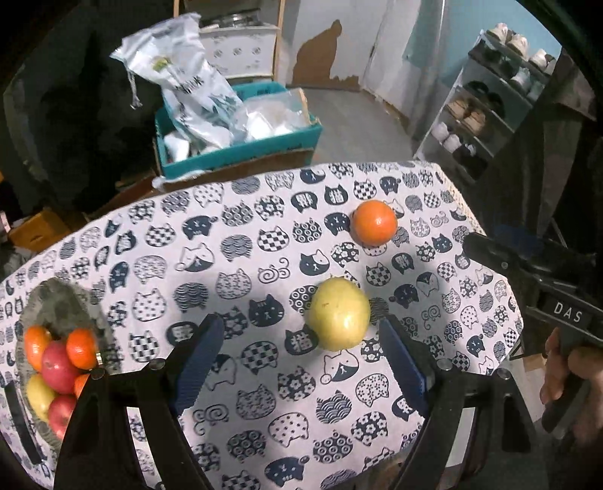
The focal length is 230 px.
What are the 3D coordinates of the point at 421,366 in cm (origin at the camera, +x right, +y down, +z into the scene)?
(4.6, 4.2, 7.1)

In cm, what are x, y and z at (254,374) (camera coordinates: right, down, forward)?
(-4.8, 12.7, 21.8)

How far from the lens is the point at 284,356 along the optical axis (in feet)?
0.77

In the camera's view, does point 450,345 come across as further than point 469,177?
No

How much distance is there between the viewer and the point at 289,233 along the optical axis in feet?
1.01

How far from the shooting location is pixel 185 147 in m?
0.41

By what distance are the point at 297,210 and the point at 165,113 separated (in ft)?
1.40

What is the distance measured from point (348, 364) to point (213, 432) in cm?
16.7

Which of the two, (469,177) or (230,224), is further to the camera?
(469,177)

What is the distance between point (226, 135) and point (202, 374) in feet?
1.56

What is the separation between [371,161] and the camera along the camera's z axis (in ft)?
3.33

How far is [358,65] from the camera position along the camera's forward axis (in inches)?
49.59

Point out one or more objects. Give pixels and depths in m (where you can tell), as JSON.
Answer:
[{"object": "grey bowl", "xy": [57, 305]}, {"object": "shoe rack", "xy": [490, 109]}, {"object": "orange", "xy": [375, 222], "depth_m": 0.287}, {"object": "cat-print tablecloth", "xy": [241, 241], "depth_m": 0.287}, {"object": "yellow-green apple", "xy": [339, 319], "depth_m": 0.213}, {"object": "teal crate", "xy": [241, 147], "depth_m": 0.398}]

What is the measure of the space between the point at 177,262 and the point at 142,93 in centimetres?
37.1

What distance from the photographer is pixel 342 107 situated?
1263 mm

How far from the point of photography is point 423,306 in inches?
11.42

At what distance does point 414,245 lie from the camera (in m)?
0.34
